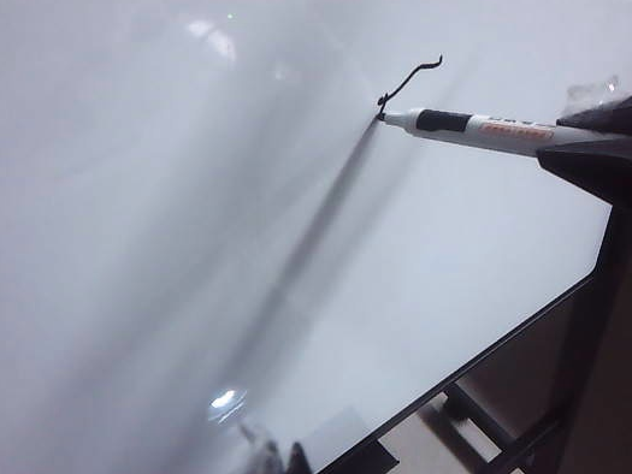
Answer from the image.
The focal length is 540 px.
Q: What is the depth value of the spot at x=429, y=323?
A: It's about 45.8 cm away.
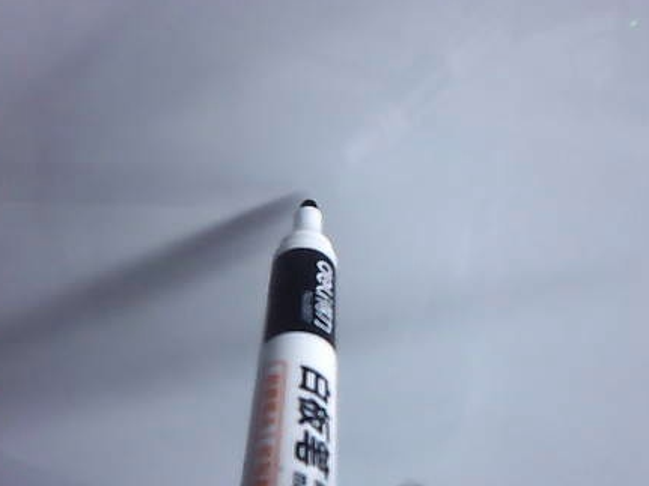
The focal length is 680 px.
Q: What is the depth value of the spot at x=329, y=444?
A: It's about 11.1 cm away.
